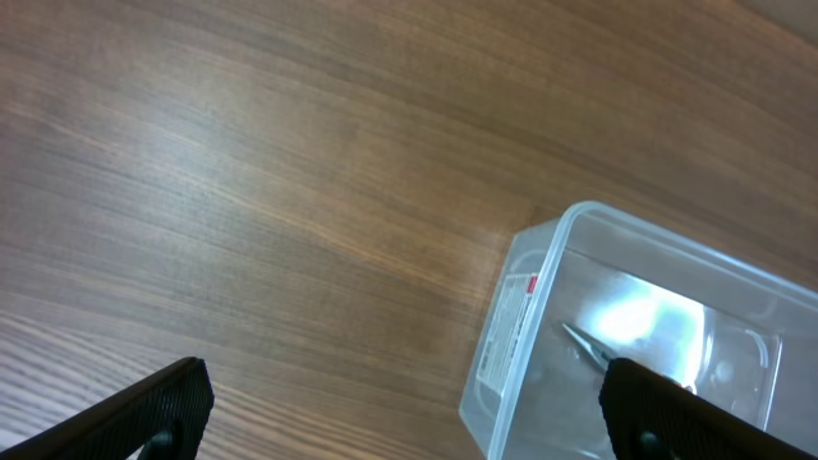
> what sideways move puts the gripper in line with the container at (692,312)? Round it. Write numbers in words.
twenty-six centimetres right
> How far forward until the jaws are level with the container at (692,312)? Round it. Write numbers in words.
twenty-four centimetres
